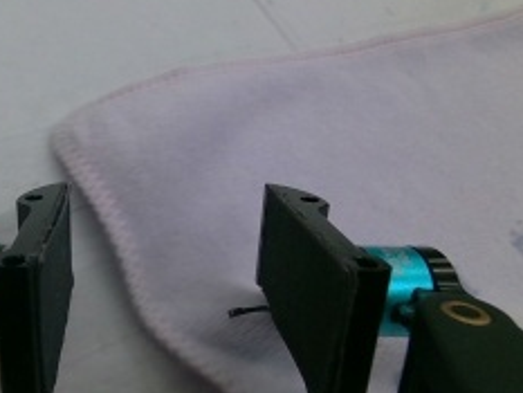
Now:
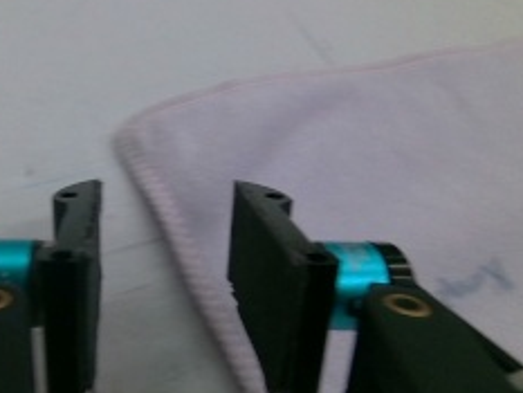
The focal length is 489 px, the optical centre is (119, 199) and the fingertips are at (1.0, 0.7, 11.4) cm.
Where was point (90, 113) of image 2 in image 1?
[14, 79]
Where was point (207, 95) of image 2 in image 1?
[152, 84]
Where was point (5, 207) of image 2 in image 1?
out of view
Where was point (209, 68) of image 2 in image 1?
[151, 42]
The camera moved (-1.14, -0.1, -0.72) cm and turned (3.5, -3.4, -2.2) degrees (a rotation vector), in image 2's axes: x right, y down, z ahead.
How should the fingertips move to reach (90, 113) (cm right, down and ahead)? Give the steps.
In image 1: (14, 79)
Lens distortion: small
Without the rotation = (14, 79) rotated by (-3.5, 3.4, 2.2) degrees = (49, 108)
Disparity in x = 49 - 90 = -41 px
Pixels from centre = 49 - 119 = -70 px
Depth = (focal length * move right - pixels from centre * move ahead) / disparity = (489 * (-1.14) - (-70) * (-0.72)) / (-41) = (-557.46 - 50.4) / (-41) = -607.86 / (-41) = 14.8 cm
Right of the camera = (x - centre x) * depth / focal length = (90 - 119) * 14.8 / 489 = -0.9 cm
Down from the camera = (y - centre y) * depth / focal length = (113 - 199) * 14.8 / 489 = -2.6 cm
Offset = (right, down, depth) - fingertips = (-0.9, -2.6, 14.8) - (1.0, 0.7, 11.4) = (-1.9, -3.3, 3.4) cm
Is that point where the fingertips would close? no
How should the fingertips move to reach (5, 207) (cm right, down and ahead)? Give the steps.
In image 1: out of view, so can't triangulate
Depth: about 12.2 cm
Right of the camera = (x - centre x) * depth / focal length = (5 - 119) * 12.2 / 489 = -2.8 cm
Down from the camera = (y - centre y) * depth / focal length = (207 - 199) * 12.2 / 489 = 0.2 cm
Offset = (right, down, depth) - fingertips = (-2.8, 0.2, 12.2) - (1.0, 0.7, 11.4) = (-3.8, -0.5, 0.8) cm
Is that point where the fingertips would close? maybe
